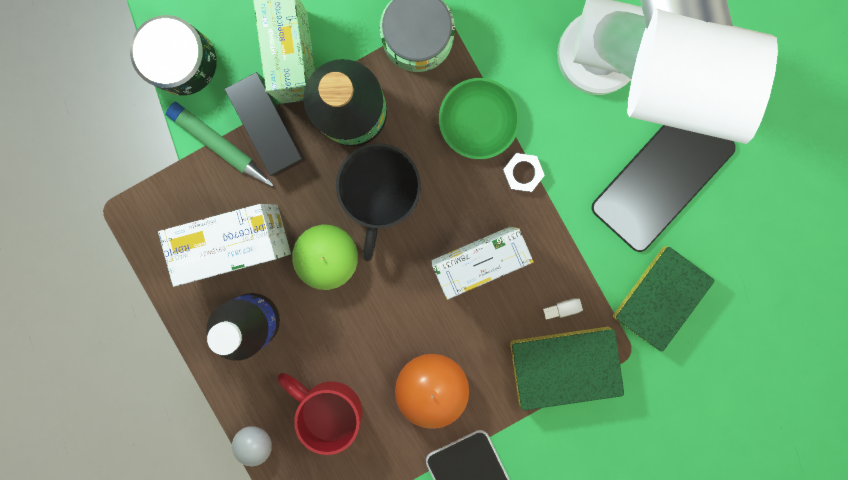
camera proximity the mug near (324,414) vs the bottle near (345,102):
the bottle
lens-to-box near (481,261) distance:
144 centimeters
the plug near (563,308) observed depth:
159 centimeters
